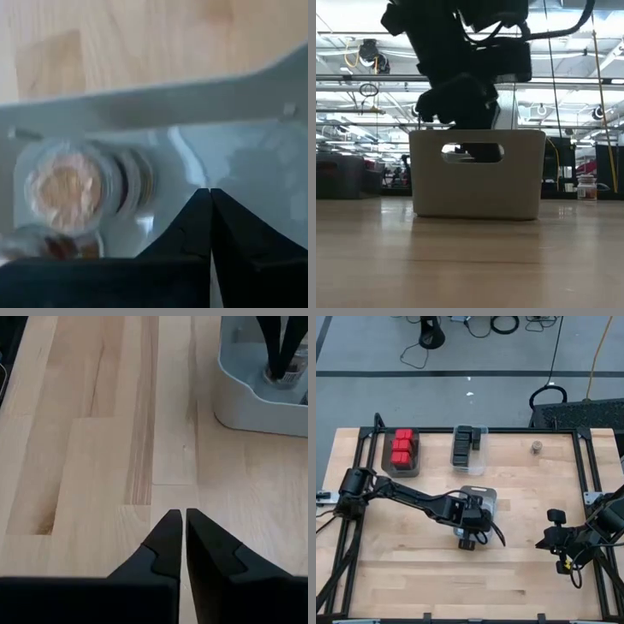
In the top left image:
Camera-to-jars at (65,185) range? 4.1 inches
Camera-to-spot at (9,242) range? 4.5 inches
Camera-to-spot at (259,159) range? 5.4 inches
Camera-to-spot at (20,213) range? 6.8 inches
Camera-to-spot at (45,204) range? 4.1 inches
